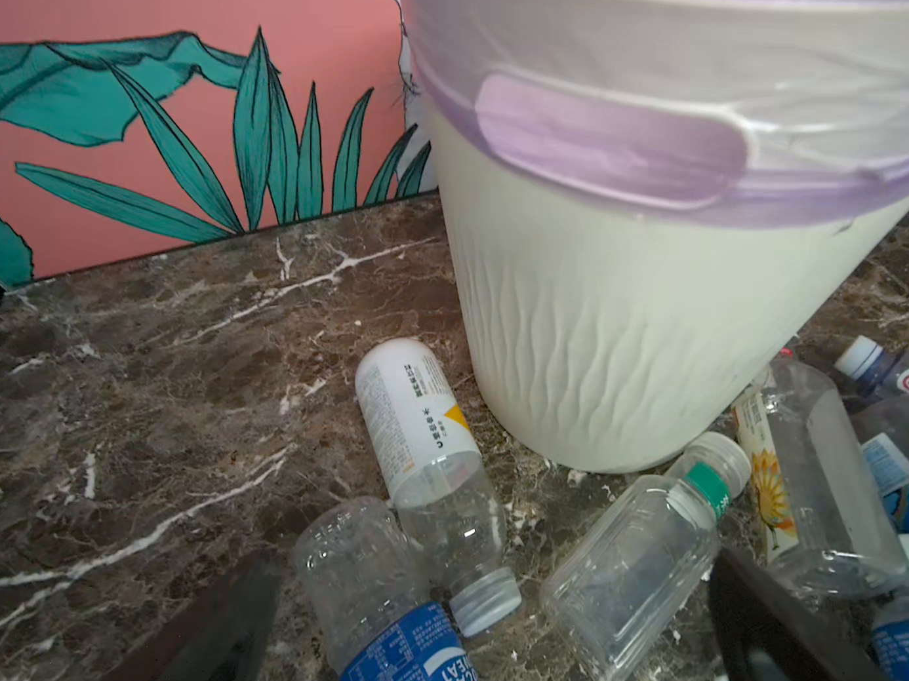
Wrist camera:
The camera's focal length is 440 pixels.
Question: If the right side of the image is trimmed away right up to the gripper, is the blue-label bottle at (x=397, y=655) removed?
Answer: No.

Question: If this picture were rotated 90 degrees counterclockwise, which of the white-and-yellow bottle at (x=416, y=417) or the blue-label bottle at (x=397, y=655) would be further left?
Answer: The white-and-yellow bottle.

